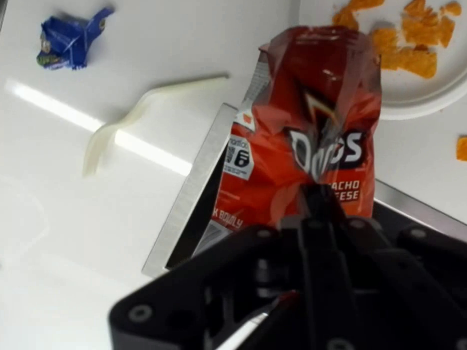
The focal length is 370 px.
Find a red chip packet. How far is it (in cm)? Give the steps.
Pixel: (300, 141)
Edges: (232, 125), (372, 136)
Size in pixels = sqrt((372 - 232)^2 + (136 - 125)^2) = 140 px
Physical size ≈ 6.5 cm
Distance from the camera = focal length * physical size / size in pixels = 370 * 6.5 / 140 = 17.2 cm
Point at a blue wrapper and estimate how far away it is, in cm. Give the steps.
Pixel: (69, 35)
Edges: (72, 20), (80, 68)
Size in pixels = sqrt((80 - 72)^2 + (68 - 20)^2) = 49 px
Physical size ≈ 3.6 cm
Distance from the camera = focal length * physical size / size in pixels = 370 * 3.6 / 49 = 27.2 cm
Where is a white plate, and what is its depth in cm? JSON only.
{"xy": [416, 96], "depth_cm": 28.6}
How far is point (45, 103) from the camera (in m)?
0.31
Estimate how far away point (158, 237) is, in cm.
34.5
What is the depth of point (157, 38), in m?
0.29
